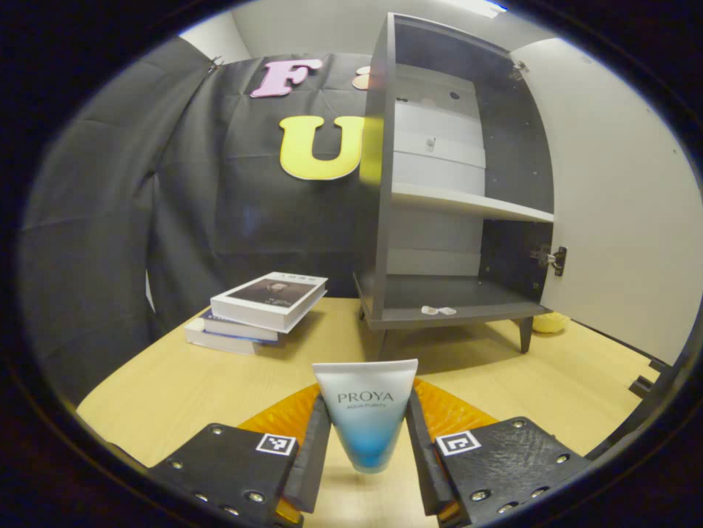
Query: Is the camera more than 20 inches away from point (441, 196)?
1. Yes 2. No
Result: 2.
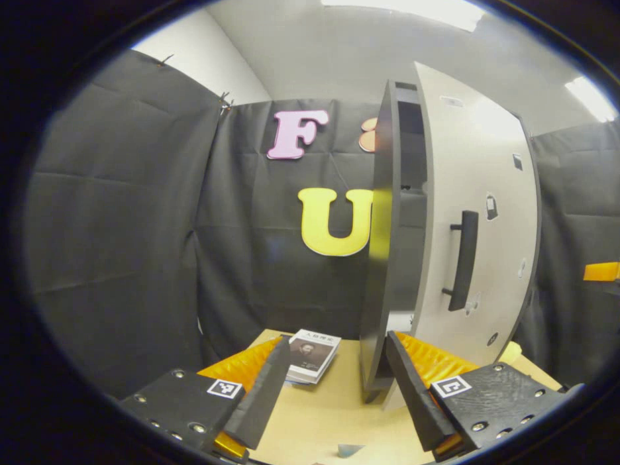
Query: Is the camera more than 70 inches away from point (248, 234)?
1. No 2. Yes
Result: 1.
